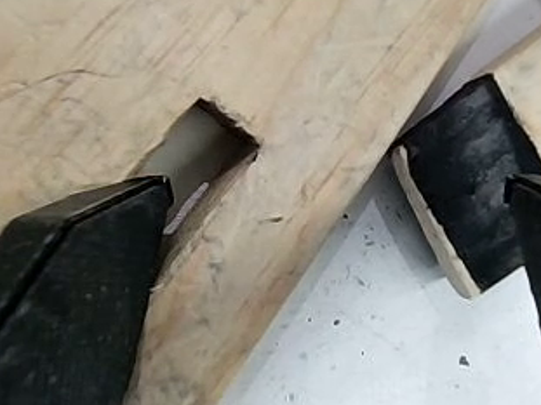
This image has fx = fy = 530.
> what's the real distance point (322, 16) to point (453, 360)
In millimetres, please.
79 mm
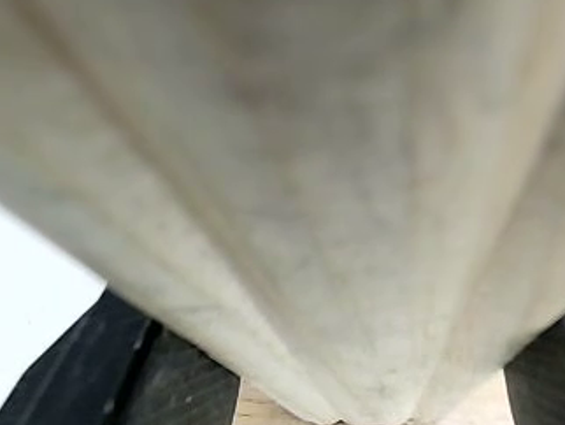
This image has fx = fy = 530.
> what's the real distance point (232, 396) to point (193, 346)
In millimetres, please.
17 mm
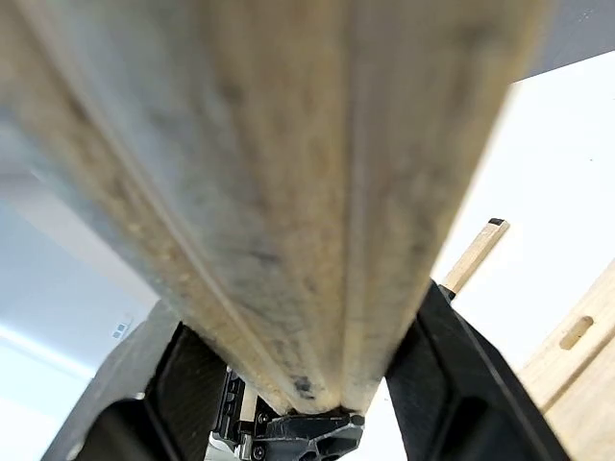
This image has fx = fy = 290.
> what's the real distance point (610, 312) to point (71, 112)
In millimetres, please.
327 mm
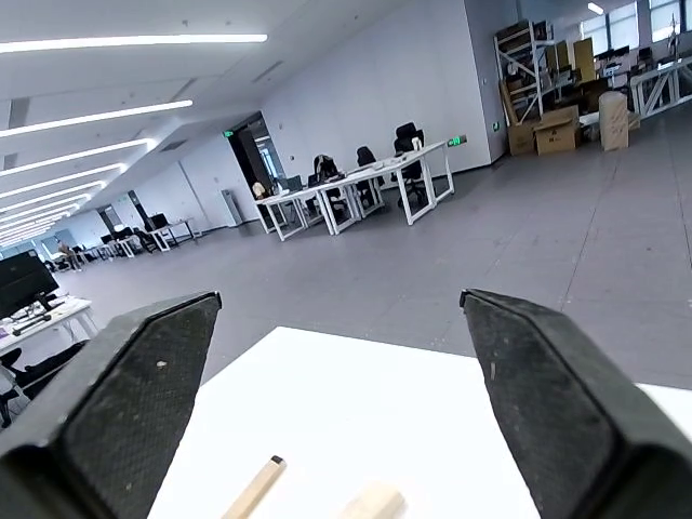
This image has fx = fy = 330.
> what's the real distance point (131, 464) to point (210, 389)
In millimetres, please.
690 mm
